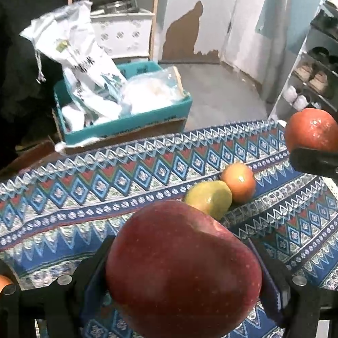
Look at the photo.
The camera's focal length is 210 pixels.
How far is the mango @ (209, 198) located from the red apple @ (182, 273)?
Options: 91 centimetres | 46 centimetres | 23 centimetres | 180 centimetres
23 centimetres
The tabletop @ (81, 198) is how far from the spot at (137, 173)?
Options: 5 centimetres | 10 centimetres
10 centimetres
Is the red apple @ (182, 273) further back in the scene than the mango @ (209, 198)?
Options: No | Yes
No
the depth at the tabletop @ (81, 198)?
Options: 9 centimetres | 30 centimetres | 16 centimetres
30 centimetres
